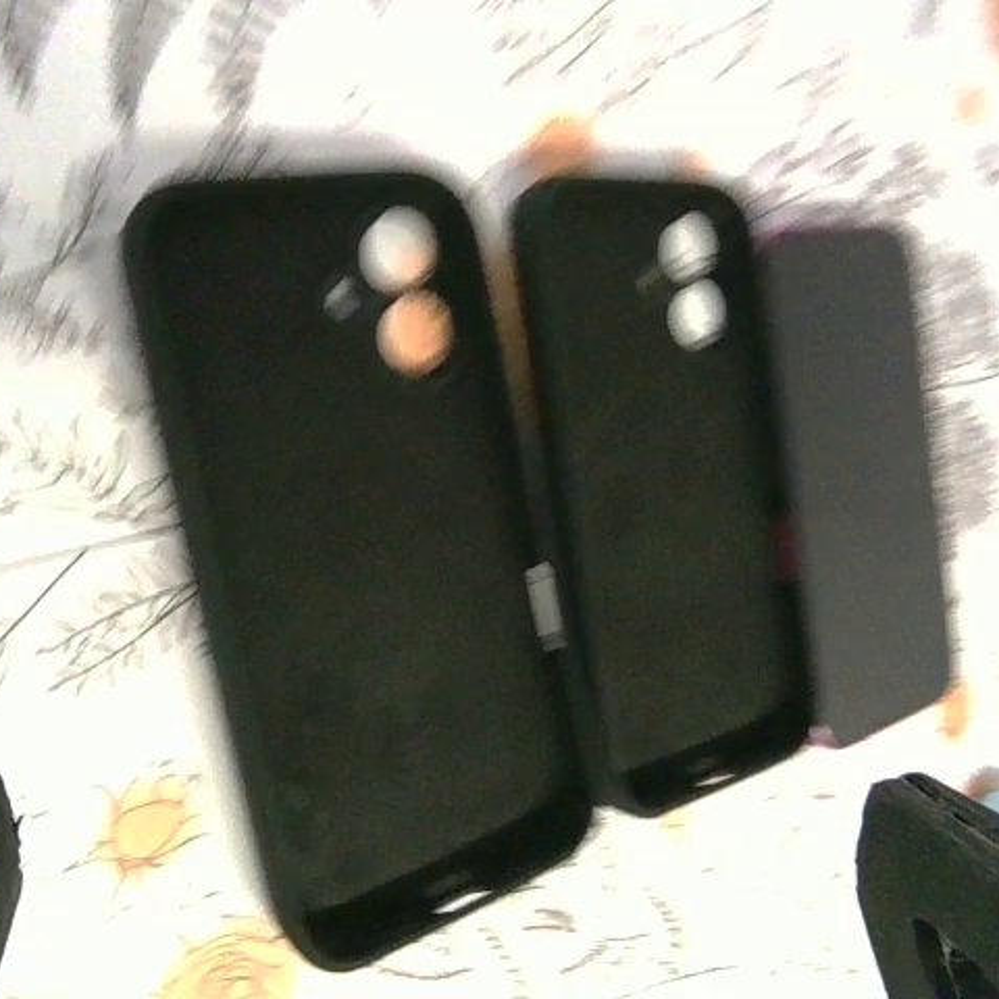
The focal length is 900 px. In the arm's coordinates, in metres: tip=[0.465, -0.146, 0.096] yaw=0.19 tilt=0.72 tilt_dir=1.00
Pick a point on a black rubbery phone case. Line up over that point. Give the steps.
Black rubbery phone case: pixel (348, 473)
Spot straight below the gripper: (202, 707)
Error right in the picture ≈ 0.028 m
Error up in the picture ≈ 0.045 m
Picture right, in the arm's axes = (cos(yaw), sin(yaw)) = (cos(0.19), sin(0.19)) = (0.982, 0.189)
Picture up, in the arm's axes = (-sin(yaw), cos(yaw)) = (-0.189, 0.982)
Move = error right × picture right + error up × picture up = 0.028 × (0.982, 0.189) + 0.045 × (-0.189, 0.982) = (0.019, 0.049) m
Goal = tip + move = (0.465, -0.146) + (0.019, 0.049) = (0.484, -0.097) m
Distance to move = √(0.019² + 0.049²) = 0.053 m
Lined up already (within 0.02 m)? 0.053 ≥ 0.02, so no
